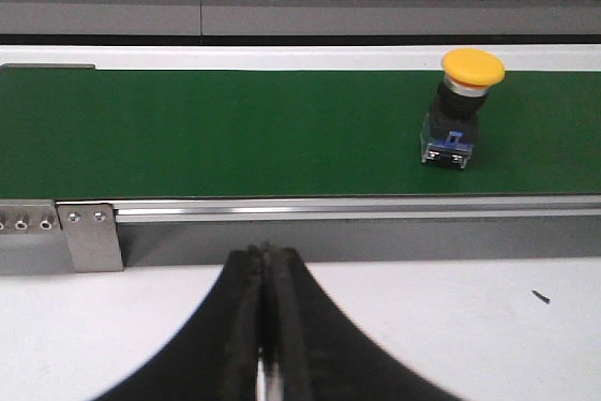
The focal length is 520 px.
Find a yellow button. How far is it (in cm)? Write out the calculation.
Pixel: (470, 67)
Opposite edges: (444, 67), (504, 67)
Size in the image = 504 - 444 = 60 px
True size ≈ 3.7 cm
Depth = focal length * true size / size in the image = 520 * 3.7 / 60 = 32.1 cm
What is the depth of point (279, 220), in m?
0.352
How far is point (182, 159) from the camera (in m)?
0.363
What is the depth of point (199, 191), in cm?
34.1
